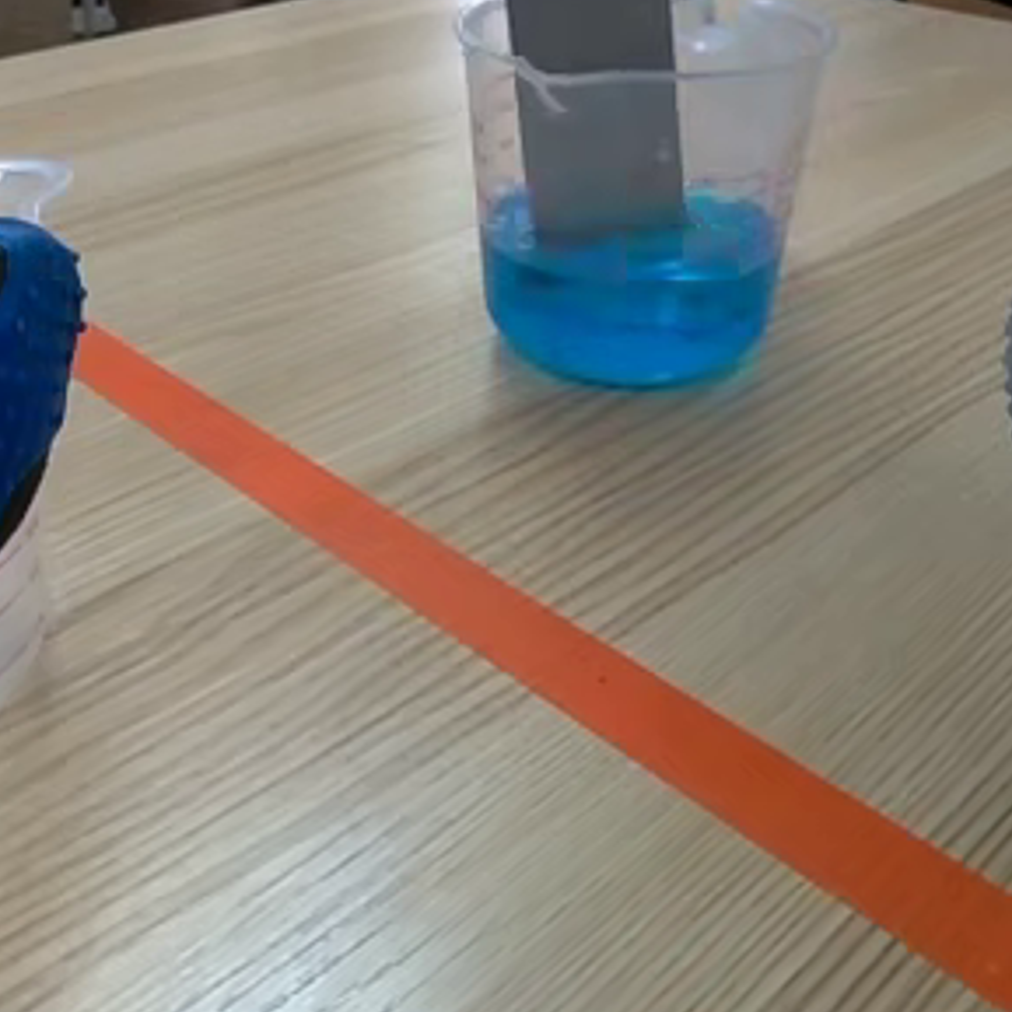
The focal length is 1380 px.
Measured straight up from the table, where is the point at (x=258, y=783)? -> Approximately 0.000 metres
